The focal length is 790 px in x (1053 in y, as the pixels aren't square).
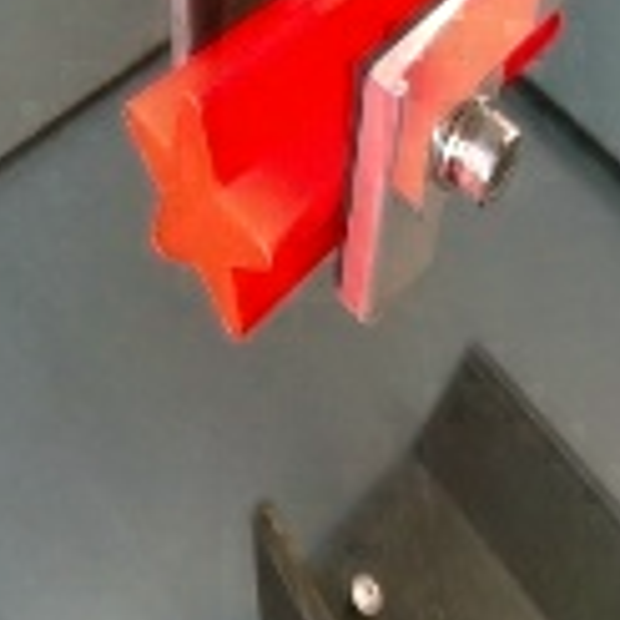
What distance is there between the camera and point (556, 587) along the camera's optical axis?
0.279 m

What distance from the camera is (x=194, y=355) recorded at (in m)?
0.332

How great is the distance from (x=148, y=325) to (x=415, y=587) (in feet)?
0.456

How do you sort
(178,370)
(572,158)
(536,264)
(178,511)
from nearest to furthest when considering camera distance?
(178,511), (178,370), (536,264), (572,158)

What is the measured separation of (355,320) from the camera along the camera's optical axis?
34.2cm

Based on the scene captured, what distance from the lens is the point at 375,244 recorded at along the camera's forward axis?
0.410ft

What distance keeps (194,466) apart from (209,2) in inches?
7.78

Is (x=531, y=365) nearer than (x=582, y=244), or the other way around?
(x=531, y=365)

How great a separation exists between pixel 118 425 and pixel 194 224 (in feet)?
0.664

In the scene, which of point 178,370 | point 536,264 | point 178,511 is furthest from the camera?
point 536,264

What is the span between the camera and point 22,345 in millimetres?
332

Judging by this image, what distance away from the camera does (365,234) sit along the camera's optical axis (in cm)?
12.5

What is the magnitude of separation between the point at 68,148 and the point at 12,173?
0.028m

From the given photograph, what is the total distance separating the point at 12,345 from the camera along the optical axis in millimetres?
332

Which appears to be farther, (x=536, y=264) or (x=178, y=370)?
(x=536, y=264)

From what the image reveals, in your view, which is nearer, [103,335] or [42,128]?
[103,335]

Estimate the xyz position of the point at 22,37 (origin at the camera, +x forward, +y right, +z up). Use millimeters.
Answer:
(366, -136, 97)

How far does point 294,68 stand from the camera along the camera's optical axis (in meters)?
0.131

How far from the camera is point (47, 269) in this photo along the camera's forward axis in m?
0.349

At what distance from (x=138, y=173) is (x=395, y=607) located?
0.194 metres

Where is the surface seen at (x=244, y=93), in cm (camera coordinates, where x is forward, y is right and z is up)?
(12.5, -1.0, 2.6)

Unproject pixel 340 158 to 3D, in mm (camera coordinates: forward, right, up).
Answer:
(130, 5, 18)
